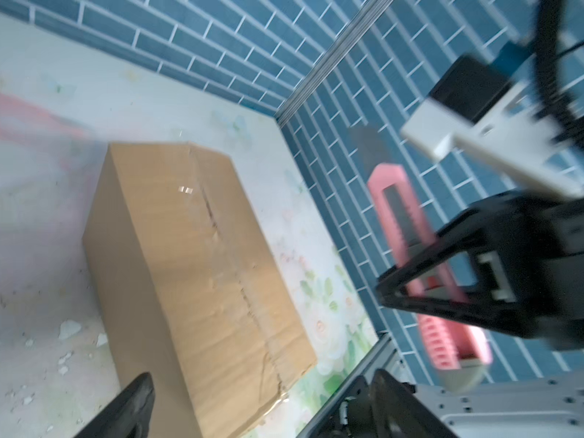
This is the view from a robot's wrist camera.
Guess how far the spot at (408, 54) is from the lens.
Estimated at 68.3 centimetres.
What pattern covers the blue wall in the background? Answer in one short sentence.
It has a brick pattern with pale lines between the bricks.
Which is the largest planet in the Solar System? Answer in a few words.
Jupiter is the largest
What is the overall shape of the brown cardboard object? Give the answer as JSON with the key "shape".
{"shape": "rectangular box"}
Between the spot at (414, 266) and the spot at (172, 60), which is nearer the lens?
Closer: the spot at (414, 266)
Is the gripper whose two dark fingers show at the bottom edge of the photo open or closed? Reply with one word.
Open
